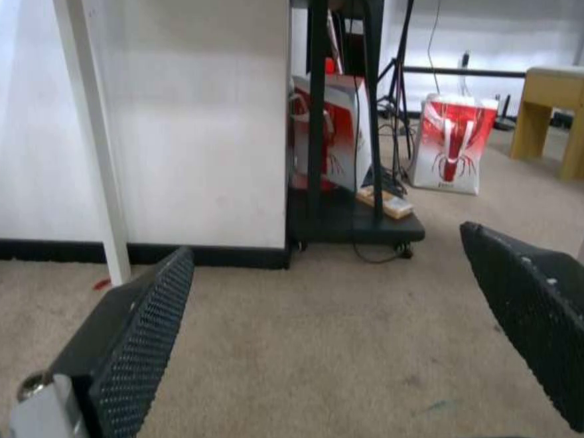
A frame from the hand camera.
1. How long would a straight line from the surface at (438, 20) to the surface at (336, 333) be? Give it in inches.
Approximately 101.2 in.
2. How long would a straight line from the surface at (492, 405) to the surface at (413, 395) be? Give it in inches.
Approximately 5.5 in.
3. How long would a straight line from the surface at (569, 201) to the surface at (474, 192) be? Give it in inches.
Approximately 16.4 in.
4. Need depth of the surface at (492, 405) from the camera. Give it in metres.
Approximately 0.574 m.
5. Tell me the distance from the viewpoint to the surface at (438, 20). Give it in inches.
Approximately 101.4 in.
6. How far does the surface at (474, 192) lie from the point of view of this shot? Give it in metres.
Approximately 1.415 m.
